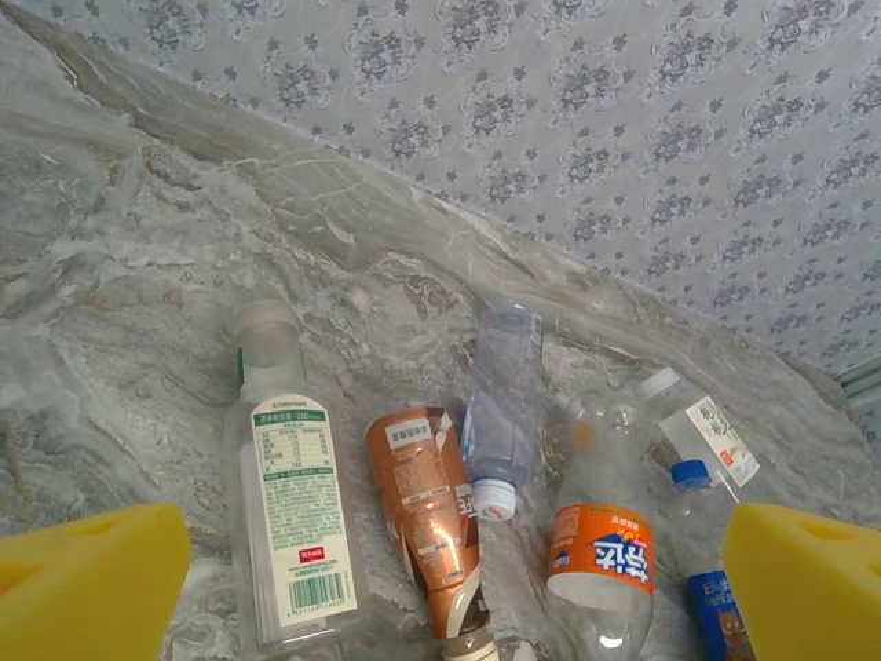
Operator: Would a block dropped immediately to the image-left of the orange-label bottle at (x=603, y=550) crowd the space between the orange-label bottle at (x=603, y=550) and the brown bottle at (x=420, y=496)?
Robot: yes
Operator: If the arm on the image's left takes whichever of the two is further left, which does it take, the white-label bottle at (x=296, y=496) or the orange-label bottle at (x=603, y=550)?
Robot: the white-label bottle
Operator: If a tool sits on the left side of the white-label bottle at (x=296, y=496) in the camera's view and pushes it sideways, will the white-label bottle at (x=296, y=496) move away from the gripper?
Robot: no
